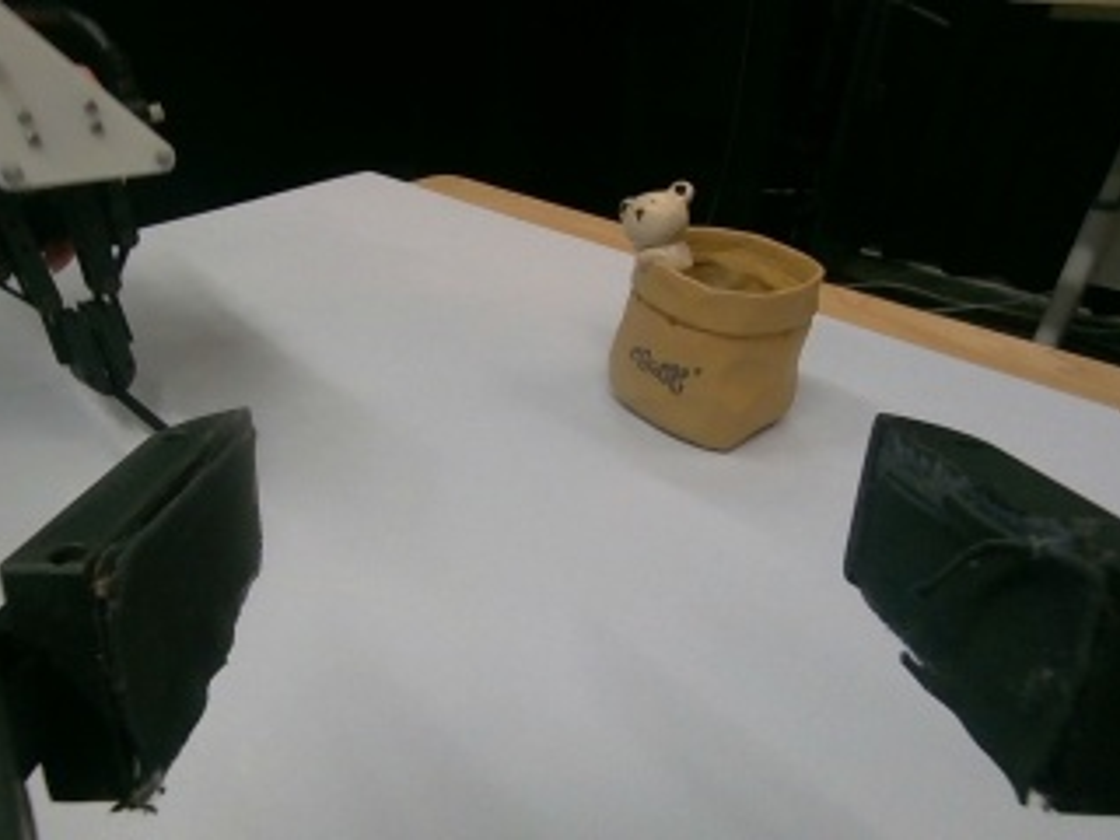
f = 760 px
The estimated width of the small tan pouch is 3 inches.
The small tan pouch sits 12 inches from the camera.
